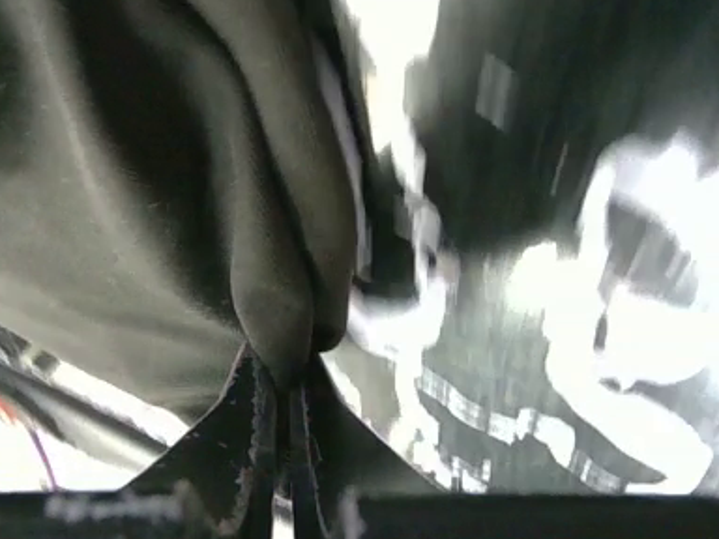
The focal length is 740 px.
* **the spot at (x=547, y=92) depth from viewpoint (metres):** 0.08
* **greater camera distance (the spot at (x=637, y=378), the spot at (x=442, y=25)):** spot at (x=637, y=378)
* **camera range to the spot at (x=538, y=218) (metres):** 0.10
